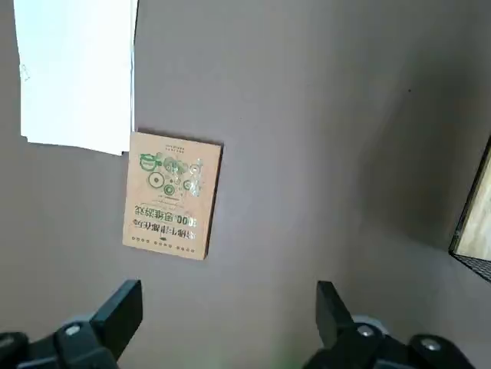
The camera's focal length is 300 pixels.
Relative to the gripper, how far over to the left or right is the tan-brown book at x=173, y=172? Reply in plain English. 13.9 cm left, more or less.
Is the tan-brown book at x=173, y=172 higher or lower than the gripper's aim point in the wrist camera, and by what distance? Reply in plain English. It's 2.9 cm up.
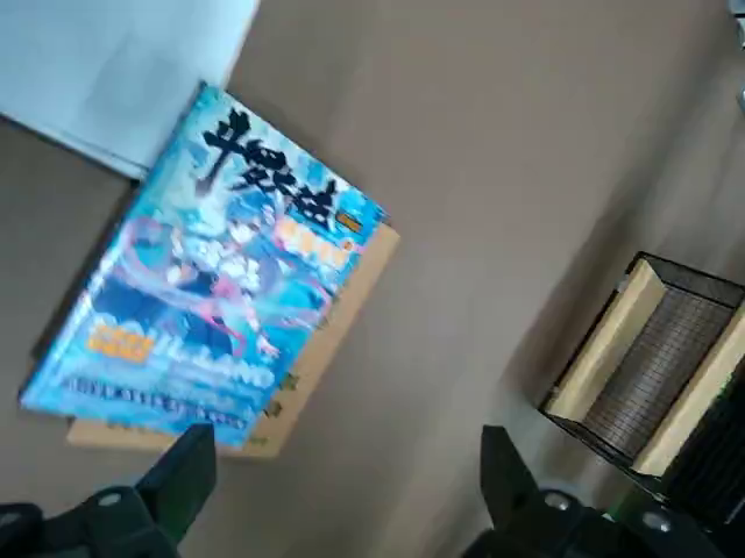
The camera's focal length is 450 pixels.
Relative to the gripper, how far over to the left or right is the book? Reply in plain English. 8.3 cm left, more or less.
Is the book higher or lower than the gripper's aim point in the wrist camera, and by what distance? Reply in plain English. It's 5.6 cm up.
